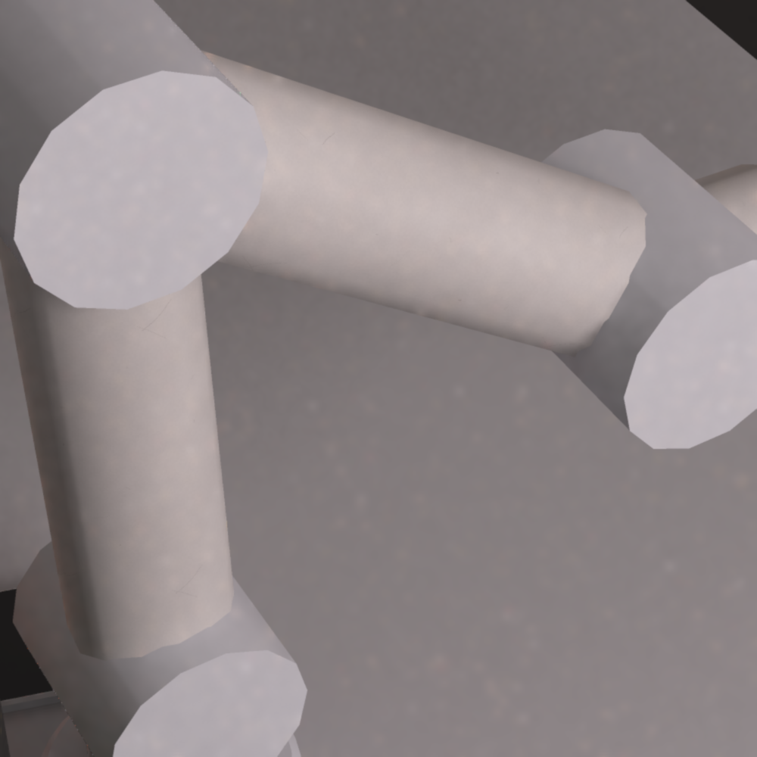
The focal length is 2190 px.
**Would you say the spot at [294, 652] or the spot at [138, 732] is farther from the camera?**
The spot at [294, 652]

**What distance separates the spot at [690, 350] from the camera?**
81.9 centimetres

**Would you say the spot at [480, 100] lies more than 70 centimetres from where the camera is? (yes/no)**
Yes

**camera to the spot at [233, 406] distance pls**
118.3 centimetres

